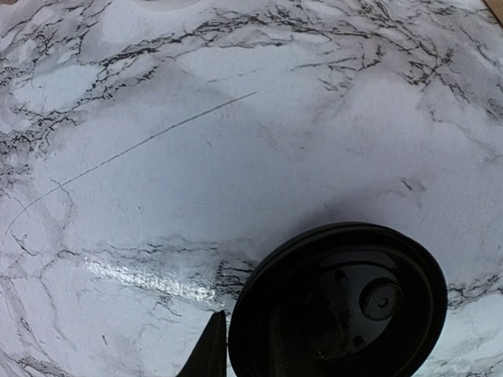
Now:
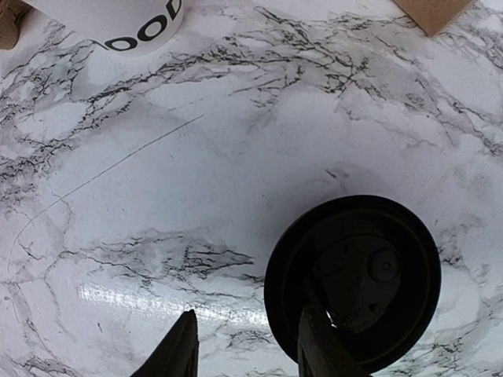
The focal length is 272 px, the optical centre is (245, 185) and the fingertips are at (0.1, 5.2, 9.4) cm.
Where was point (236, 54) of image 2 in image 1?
[301, 19]
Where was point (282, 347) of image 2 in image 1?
out of view
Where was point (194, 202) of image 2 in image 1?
[236, 206]
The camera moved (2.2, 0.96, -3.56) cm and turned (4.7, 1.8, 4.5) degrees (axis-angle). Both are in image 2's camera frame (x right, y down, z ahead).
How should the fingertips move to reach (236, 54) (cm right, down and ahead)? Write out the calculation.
Match in image 1: (301, 19)
Lens distortion: too large to triangulate
Depth by eye ≈ 14.9 cm
Right of the camera ≈ -0.5 cm
Down from the camera ≈ -7.8 cm
Offset = (right, down, depth) - fingertips = (-0.5, -7.8, 14.9) - (0.1, 5.2, 9.4) = (-0.6, -13.0, 5.5) cm
Is that point where the fingertips would close? no
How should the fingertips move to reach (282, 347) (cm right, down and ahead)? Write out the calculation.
Match in image 1: out of view, so can't triangulate
Depth by eye ≈ 12.2 cm
Right of the camera ≈ 1.9 cm
Down from the camera ≈ 8.3 cm
Offset = (right, down, depth) - fingertips = (1.9, 8.3, 12.2) - (0.1, 5.2, 9.4) = (1.8, 3.1, 2.8) cm
Is that point where the fingertips would close? no
